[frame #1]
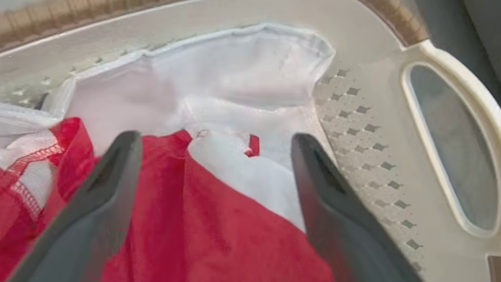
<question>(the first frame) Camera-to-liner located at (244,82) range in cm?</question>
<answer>24.7</answer>
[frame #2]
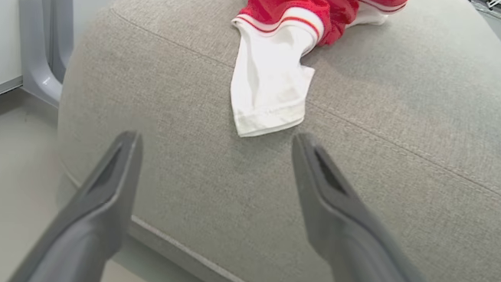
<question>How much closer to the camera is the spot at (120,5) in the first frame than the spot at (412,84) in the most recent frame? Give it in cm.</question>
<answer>22.9</answer>
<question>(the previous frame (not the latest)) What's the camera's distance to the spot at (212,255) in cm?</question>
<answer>18.3</answer>
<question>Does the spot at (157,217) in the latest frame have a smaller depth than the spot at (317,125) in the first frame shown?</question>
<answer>No</answer>
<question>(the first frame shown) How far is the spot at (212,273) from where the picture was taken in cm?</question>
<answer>18.1</answer>
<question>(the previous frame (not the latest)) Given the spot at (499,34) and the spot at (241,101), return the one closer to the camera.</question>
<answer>spot at (241,101)</answer>
